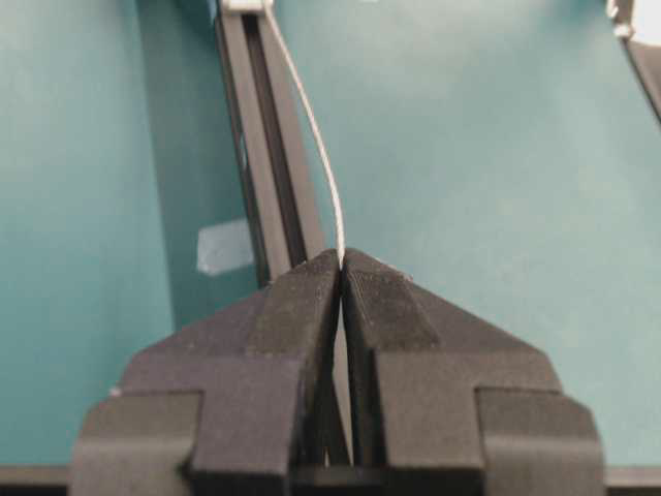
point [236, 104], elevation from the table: 3.4cm
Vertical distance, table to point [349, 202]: 0.0cm
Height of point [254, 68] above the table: 3.3cm
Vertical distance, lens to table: 21.8cm
